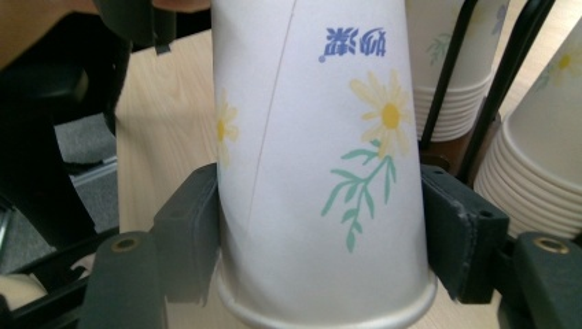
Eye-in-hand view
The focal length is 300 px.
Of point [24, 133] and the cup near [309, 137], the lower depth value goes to the cup near [309, 137].
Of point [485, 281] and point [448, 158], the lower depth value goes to point [485, 281].
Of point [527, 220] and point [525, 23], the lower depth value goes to point [525, 23].
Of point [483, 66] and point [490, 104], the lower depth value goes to point [490, 104].
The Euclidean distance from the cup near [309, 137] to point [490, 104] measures 5.6 inches.
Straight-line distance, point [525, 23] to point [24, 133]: 16.8 inches.
